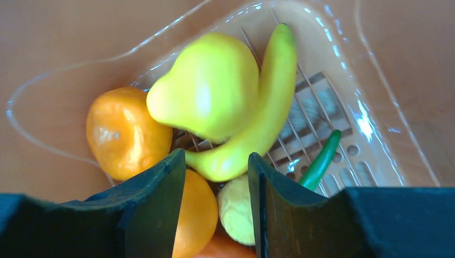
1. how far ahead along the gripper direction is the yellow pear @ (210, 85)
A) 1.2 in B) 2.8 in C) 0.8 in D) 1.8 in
A
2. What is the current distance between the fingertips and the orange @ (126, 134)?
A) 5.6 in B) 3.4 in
B
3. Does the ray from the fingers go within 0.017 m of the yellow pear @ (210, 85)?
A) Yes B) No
B
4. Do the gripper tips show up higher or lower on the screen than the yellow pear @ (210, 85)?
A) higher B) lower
B
